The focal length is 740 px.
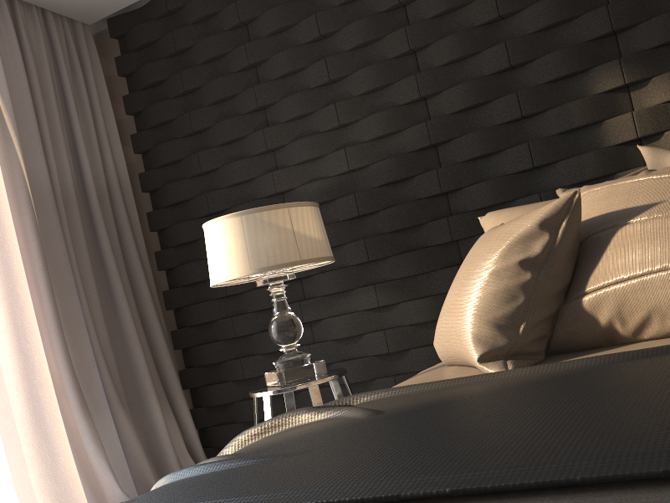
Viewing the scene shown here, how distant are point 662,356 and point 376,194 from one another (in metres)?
1.98

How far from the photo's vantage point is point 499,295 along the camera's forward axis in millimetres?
1669

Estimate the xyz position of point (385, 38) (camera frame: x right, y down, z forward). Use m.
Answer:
(0.21, -0.88, 3.06)

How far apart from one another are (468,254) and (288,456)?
2.78ft

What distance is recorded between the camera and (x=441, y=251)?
2.98 metres

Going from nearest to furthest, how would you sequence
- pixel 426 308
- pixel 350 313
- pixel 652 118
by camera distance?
pixel 652 118
pixel 426 308
pixel 350 313

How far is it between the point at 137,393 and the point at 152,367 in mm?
158

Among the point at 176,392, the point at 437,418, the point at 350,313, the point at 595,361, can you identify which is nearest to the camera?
the point at 437,418

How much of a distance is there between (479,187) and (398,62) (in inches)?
25.2

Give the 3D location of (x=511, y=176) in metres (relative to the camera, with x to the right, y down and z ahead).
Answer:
(0.68, -0.29, 2.79)

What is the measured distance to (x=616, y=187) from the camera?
176 cm

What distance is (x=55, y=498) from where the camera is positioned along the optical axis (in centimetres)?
310

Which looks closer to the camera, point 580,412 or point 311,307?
point 580,412

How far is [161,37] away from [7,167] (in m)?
0.98

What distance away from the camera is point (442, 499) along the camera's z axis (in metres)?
0.89

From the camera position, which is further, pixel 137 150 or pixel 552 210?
pixel 137 150

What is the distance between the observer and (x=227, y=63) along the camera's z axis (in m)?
3.54

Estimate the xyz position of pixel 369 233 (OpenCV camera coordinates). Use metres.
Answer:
(0.15, -0.08, 3.18)

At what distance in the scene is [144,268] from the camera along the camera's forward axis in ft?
12.5

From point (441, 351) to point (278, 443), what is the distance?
667mm

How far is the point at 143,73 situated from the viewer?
378 centimetres

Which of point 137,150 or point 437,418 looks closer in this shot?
point 437,418

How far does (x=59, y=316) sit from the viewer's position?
333cm
